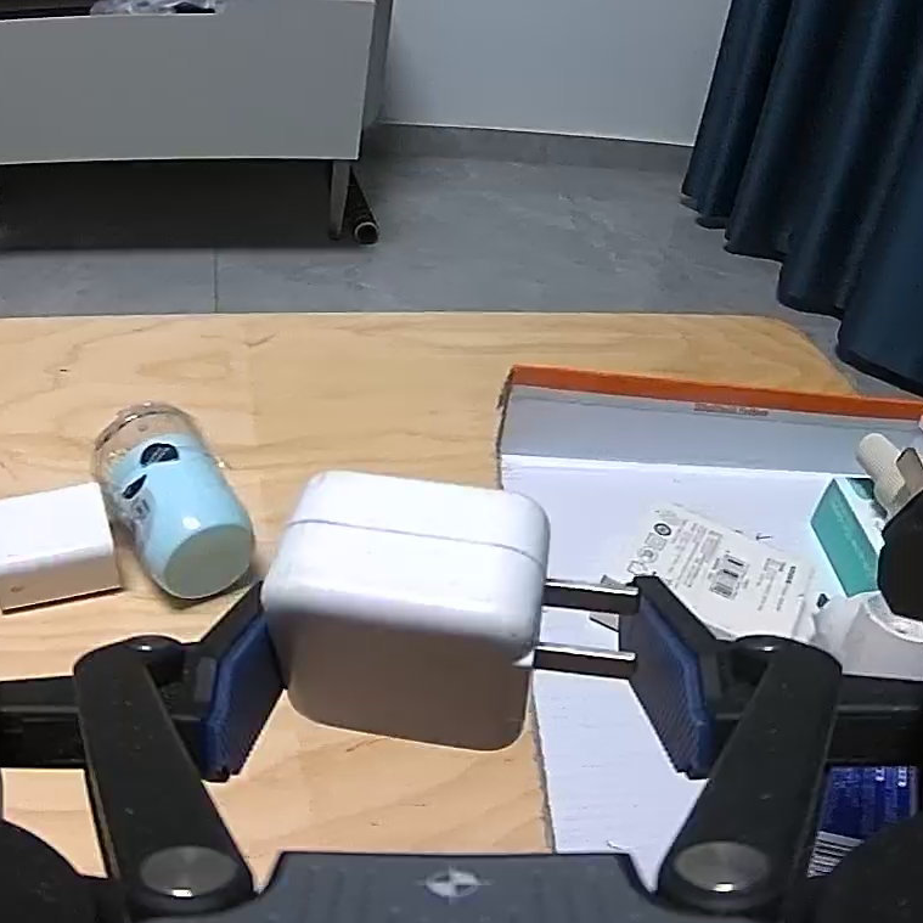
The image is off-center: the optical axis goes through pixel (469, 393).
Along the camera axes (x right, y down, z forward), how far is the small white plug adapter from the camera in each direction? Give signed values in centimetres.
-14.9, 5.2, 29.8

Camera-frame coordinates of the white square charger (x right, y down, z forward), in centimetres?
-0.8, 2.7, 11.9

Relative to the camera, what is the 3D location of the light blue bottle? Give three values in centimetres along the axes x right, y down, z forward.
-10.0, 4.2, 30.2

